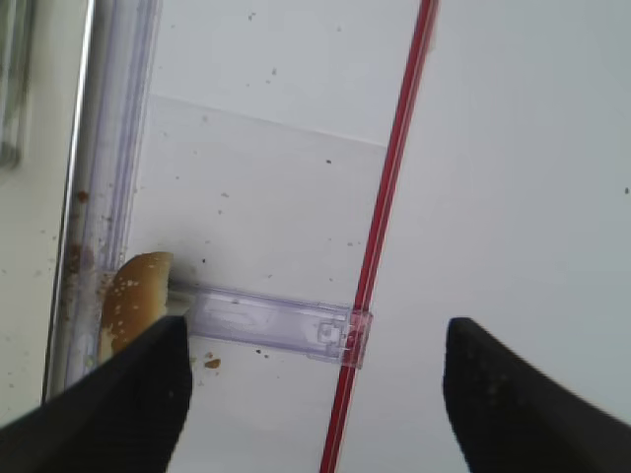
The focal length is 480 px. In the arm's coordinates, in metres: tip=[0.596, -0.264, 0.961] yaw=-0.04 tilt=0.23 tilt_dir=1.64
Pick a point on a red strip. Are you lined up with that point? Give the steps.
Red strip: pixel (375, 244)
Spot straight below the gripper: (322, 229)
Offset right in the image ≈ 0.033 m
Offset up in the image ≈ -0.010 m
Image right, in the arm's axes = (cos(yaw), sin(yaw)) = (cos(-0.04), sin(-0.04)) = (0.999, -0.040)
Image up, in the arm's axes = (-sin(yaw), cos(yaw)) = (0.040, 0.999)
Move = offset right · image right + offset up · image up = 0.033 · (0.999, -0.040) + (-0.010) · (0.040, 0.999) = (0.033, -0.011) m
New position = tip + move = (0.596, -0.264) + (0.033, -0.011) = (0.629, -0.275) m
Length of the move = √(0.033² + (-0.011)²) = 0.035 m
Lined up (within 0.02 m)? 0.035 ≥ 0.02, so no
